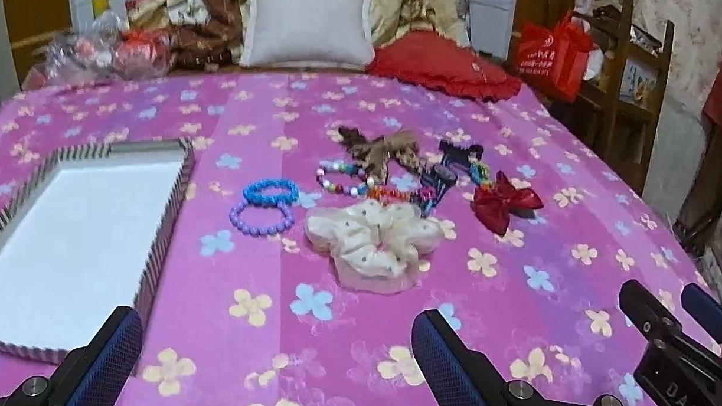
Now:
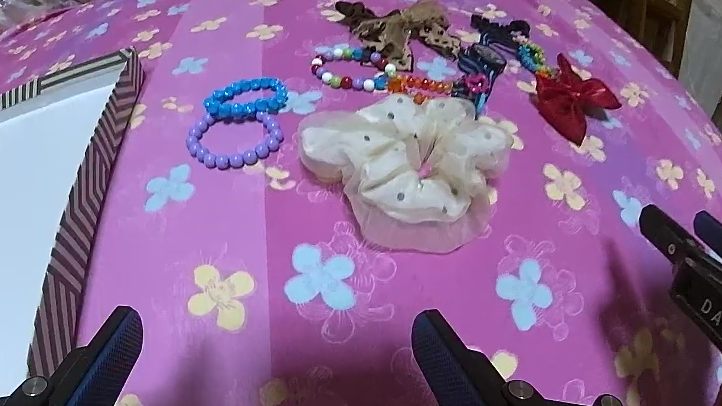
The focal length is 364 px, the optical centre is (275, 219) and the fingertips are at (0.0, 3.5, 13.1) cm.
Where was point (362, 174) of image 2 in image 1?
[342, 245]
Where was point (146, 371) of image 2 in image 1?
[197, 345]
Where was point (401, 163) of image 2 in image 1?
[366, 240]
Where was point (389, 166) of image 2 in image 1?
[358, 241]
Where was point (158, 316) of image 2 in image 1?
[207, 315]
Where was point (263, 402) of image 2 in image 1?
[273, 365]
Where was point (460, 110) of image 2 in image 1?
[411, 211]
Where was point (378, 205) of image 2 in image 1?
[350, 263]
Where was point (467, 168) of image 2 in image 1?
[405, 244]
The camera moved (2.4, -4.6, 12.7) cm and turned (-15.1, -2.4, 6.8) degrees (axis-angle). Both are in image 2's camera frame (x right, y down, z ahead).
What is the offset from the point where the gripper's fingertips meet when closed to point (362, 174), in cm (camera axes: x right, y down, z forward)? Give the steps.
In image 1: (342, 245)
Lens distortion: small
Corrected for the turn = (342, 245) rotated by (15.1, 2.4, -6.8) degrees = (356, 139)
Disparity in y = 139 − 174 = -35 px
Pixels from centre = 139 − 219 = -80 px
Depth = (focal length × move down − pixels from centre × move ahead) ÷ disparity = (364 × (-4.6) − (-80) × 12.7) ÷ (-35) = (-1674.4 − (-1016)) ÷ (-35) = -658.4 ÷ (-35) = 18.8 cm
Right of the camera = (x − centre x) × depth ÷ focal length = (362 − 275) × 18.8 ÷ 364 = 4.5 cm
Down from the camera = (y − centre y) × depth ÷ focal length = (174 − 219) × 18.8 ÷ 364 = -2.3 cm
From the fingertips = (right, down, depth) − fingertips = (4.5, -2.3, 18.8) − (0.0, 3.5, 13.1) = (4.5, -5.8, 5.7) cm
Between the fingers? no
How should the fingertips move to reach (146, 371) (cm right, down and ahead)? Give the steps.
In image 1: (197, 345)
Lens distortion: large, but it mostly cancels out here
Corrected for the turn = (197, 345) rotated by (15.1, 2.4, -6.8) degrees = (226, 251)
Disparity in y = 251 − 371 = -120 px
Pixels from centre = 251 − 219 = 32 px
Depth = (focal length × move down − pixels from centre × move ahead) ÷ disparity = (364 × (-4.6) − 32 × 12.7) ÷ (-120) = (-1674.4 − 406.4) ÷ (-120) = -2080.8 ÷ (-120) = 17.3 cm
Right of the camera ≈ -6.9 cm
Down from the camera ≈ 8.1 cm
From the fingertips = (right, down, depth) − fingertips = (-6.9, 8.1, 17.3) − (0.0, 3.5, 13.1) = (-6.9, 4.6, 4.2) cm
Between the fingers? no
